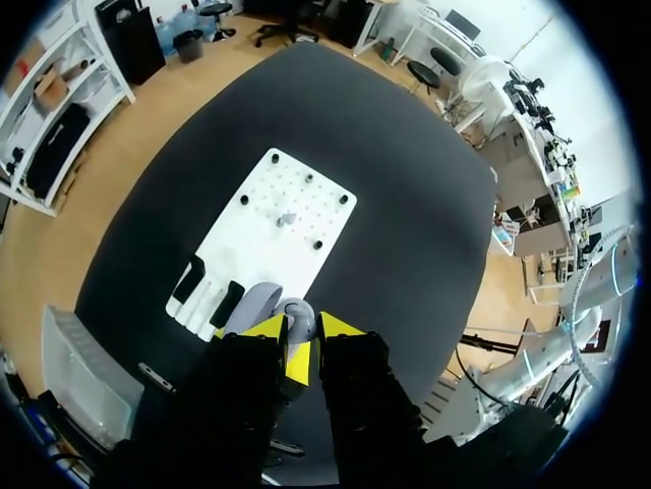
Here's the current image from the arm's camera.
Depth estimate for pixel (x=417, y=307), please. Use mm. About 322 millimetres
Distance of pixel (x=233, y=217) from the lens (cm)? About 29 centimetres
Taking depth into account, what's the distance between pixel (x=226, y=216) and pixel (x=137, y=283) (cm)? About 18 centimetres
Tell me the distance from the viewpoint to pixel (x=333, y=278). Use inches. About 12 inches
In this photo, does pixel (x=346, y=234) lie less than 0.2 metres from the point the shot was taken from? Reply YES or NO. NO
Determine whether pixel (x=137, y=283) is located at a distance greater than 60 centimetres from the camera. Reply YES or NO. NO
